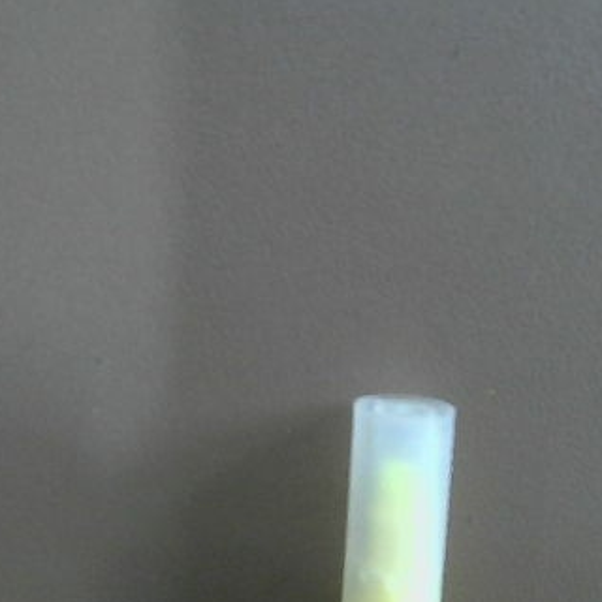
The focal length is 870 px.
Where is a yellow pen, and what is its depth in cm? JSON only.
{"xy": [397, 597], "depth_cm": 13.3}
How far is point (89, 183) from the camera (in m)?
0.137
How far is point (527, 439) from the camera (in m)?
0.143
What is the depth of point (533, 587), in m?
0.145
